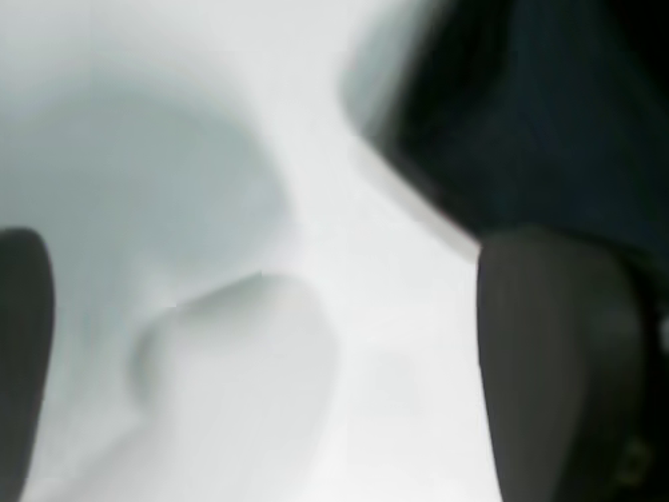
<question>what depth is the spot at [383, 475] at
Roughly is fine. Reply in plain English.</question>
<answer>Looks like 6 in.</answer>
<question>Who is nearer to the camera, the spot at [351, 182] or the spot at [533, 124]? Reply in plain English.</question>
<answer>It looks like the spot at [351, 182] is nearer.</answer>
<question>Kindly provide the distance between the spot at [383, 475] and the spot at [429, 42]. Roughly is fine. Reply in plain English.</question>
<answer>Somewhere around 4 in.</answer>
